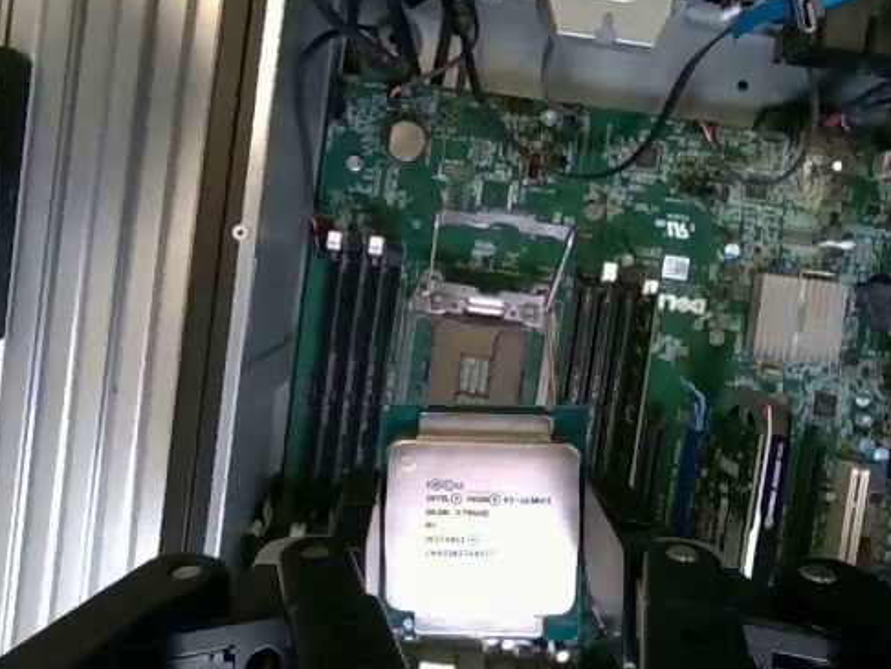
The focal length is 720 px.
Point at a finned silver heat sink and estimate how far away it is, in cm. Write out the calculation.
Location: (802, 321)
Edge pixels: (750, 317), (845, 326)
Span in the image = sqrt((845 - 750)^2 + (326 - 317)^2) = 95 px
Real span ≈ 4.8 cm
Depth = focal length * real span / span in the image = 720 * 4.8 / 95 = 36.4 cm
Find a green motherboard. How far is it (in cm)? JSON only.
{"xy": [706, 246], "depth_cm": 36.8}
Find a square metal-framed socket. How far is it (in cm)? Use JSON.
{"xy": [481, 339], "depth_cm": 36.6}
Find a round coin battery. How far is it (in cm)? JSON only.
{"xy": [407, 140], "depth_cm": 36.3}
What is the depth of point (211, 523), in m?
0.223
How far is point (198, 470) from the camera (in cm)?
22.1
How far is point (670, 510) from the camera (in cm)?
37.2
